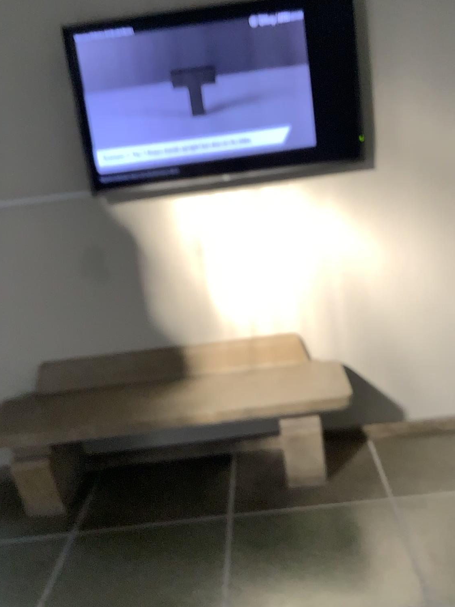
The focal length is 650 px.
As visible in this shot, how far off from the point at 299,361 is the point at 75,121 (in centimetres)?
156

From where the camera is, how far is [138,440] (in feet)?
9.30

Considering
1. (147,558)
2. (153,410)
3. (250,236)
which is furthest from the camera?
(250,236)

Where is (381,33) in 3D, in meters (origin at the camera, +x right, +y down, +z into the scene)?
(0.69, -1.20, 2.93)

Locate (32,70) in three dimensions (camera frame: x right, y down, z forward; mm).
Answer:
(-887, -1061, 3024)

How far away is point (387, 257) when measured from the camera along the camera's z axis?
3.17m

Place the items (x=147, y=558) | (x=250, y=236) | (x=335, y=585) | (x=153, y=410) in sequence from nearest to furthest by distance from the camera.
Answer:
(x=335, y=585)
(x=147, y=558)
(x=153, y=410)
(x=250, y=236)

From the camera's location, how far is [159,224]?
3.17m

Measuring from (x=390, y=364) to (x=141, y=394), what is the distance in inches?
49.3

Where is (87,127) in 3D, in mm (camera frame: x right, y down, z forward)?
(-644, -805, 3035)

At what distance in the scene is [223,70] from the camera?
2.91 meters

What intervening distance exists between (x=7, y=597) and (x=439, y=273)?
7.72 feet

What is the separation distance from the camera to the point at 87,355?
131 inches

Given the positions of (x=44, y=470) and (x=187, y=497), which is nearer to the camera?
(x=187, y=497)

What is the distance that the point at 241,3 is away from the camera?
2912mm

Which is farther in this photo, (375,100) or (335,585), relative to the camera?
(375,100)

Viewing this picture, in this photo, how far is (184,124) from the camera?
9.75ft

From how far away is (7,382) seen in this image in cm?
339

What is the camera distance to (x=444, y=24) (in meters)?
2.90

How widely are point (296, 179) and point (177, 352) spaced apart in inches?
40.5

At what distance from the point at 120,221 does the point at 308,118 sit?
3.31 feet

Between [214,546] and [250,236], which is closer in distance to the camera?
[214,546]

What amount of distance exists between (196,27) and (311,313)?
1.41 meters
